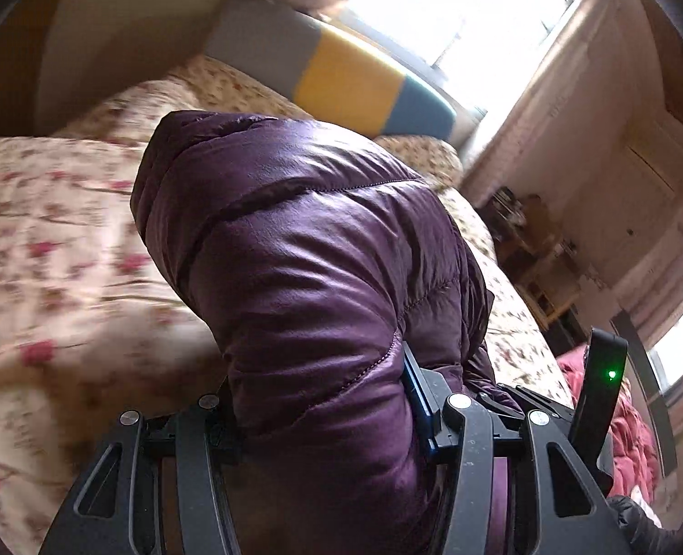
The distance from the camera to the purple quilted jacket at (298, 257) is 84 mm.
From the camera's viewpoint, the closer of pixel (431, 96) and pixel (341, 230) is pixel (341, 230).
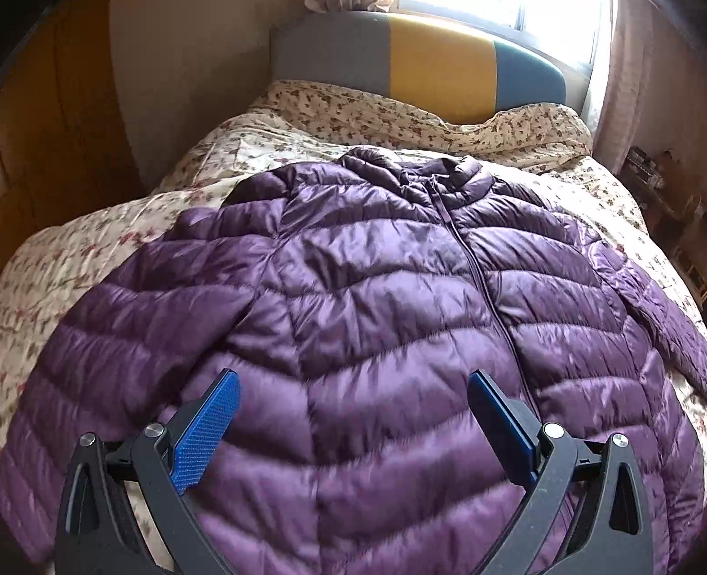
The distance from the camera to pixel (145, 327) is 128 mm.
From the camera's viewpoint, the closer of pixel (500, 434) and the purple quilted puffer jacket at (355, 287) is pixel (500, 434).
